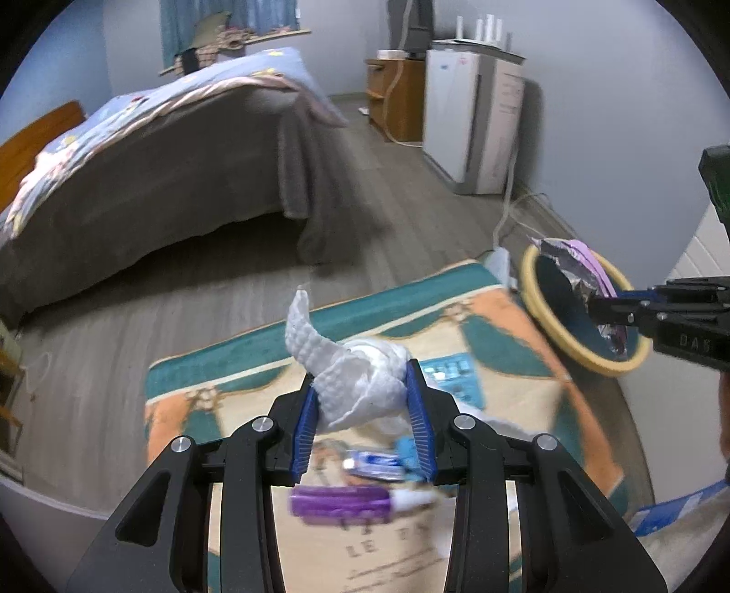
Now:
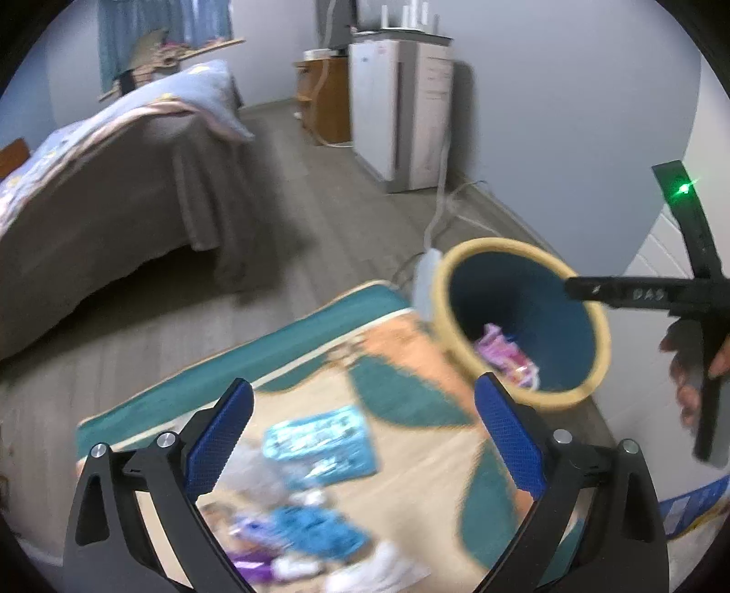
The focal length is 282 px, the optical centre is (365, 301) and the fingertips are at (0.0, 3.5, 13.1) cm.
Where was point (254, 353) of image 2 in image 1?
[365, 307]
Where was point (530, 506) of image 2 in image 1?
[600, 447]
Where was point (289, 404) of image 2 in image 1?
[409, 348]
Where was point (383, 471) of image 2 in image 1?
[490, 407]
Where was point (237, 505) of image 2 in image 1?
[350, 442]
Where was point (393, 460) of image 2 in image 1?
[497, 399]
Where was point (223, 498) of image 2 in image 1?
[334, 436]
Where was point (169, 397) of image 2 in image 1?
[280, 337]
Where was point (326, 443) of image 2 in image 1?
[445, 381]
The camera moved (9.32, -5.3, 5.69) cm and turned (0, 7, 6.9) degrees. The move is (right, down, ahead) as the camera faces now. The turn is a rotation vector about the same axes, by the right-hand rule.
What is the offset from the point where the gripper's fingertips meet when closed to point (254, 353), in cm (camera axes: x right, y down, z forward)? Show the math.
Same point in image 1: (365, 307)
Lens distortion: too large to triangulate
Depth ≈ 28.3 cm
Right of the camera ≈ -12.0 cm
Down from the camera ≈ 5.6 cm
Offset = (right, down, depth) − fingertips = (-12.0, 5.6, 28.3) − (0.0, 3.5, 13.1) = (-12.0, 2.1, 15.2) cm
Between the fingers? no
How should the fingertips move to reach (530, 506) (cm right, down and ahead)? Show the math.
Same point in image 1: (600, 447)
Lens distortion: too large to triangulate
Depth ≈ 17.5 cm
Right of the camera ≈ 15.3 cm
Down from the camera ≈ 19.0 cm
Offset = (right, down, depth) − fingertips = (15.3, 19.0, 17.5) − (0.0, 3.5, 13.1) = (15.3, 15.5, 4.4) cm
Between the fingers? no
